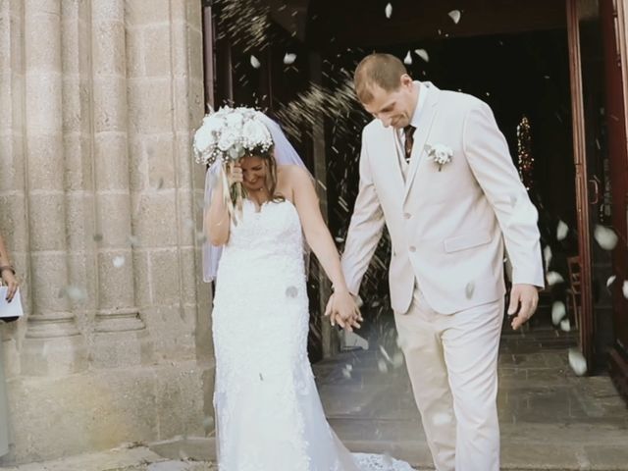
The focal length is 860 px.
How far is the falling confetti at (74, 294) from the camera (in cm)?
499.6
